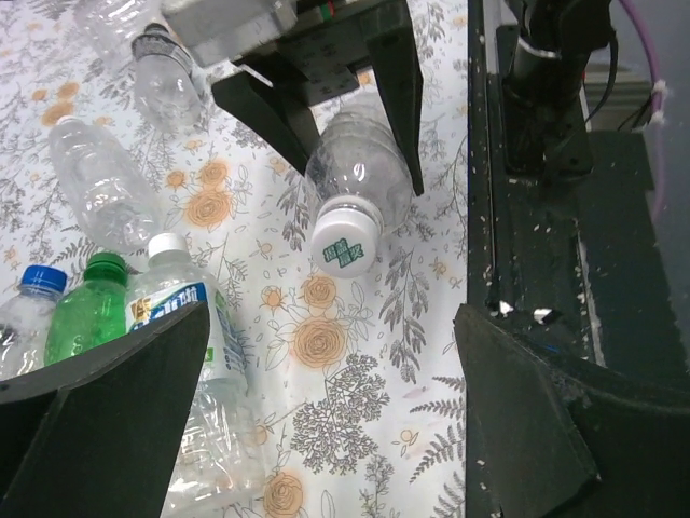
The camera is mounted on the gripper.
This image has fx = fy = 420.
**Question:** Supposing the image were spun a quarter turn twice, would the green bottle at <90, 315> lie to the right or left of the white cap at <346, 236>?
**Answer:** Right.

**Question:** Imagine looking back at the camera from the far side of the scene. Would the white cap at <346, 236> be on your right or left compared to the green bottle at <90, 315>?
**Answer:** Left.

